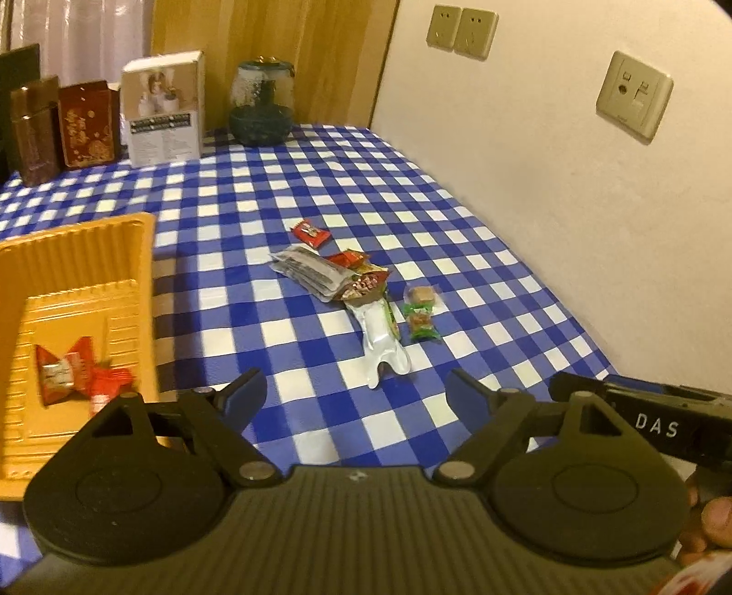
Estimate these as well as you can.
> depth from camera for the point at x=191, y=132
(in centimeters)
48.4 cm
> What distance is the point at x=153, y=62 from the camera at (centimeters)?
39.1 cm
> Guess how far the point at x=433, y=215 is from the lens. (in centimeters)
50.4 cm
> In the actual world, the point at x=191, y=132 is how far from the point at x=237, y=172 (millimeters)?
118 mm
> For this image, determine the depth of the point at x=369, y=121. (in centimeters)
76.9 cm
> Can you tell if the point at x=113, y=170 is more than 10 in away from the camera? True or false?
True
